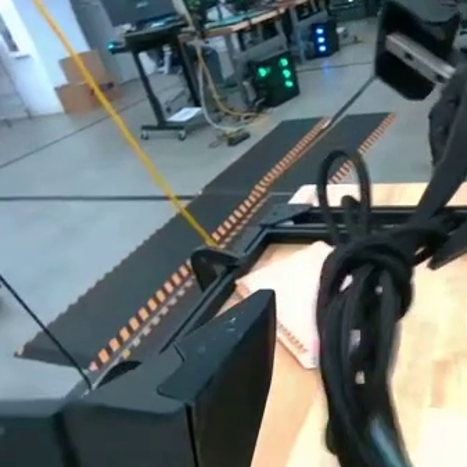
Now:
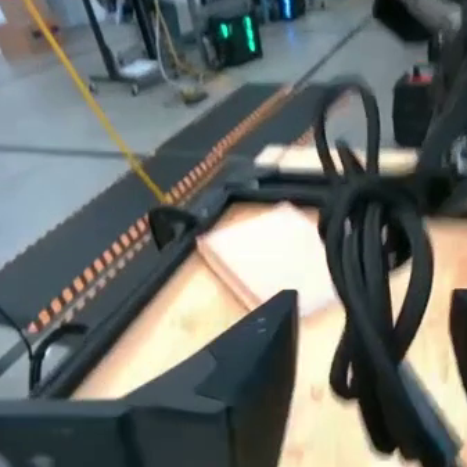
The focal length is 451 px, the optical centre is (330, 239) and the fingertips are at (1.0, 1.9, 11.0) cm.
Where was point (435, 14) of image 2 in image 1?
[430, 71]
